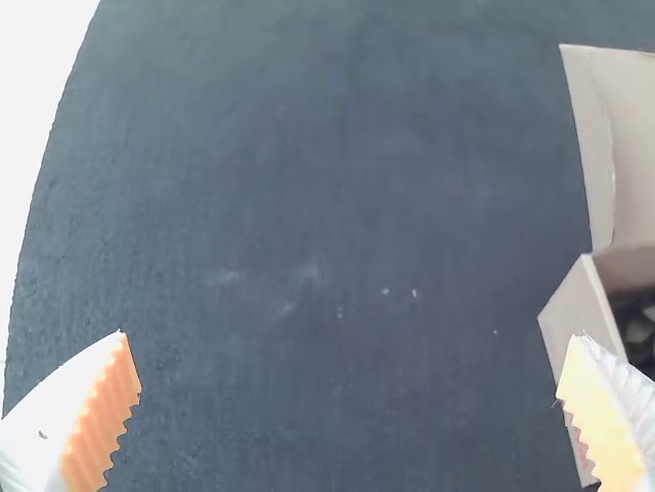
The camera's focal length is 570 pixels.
Q: Estimate the camera's range to point (334, 373). Give it in inches. Roughly is fine. Tell me briefly.
A: The distance between the lens and point (334, 373) is 14 inches.
Q: Estimate the camera's range to point (374, 425). Give it in inches. Roughly is fine. Tell me briefly.
A: The depth at point (374, 425) is 13 inches.
Q: am i right that point (290, 337) is further from camera than point (521, 149)
(Y/N)
A: N
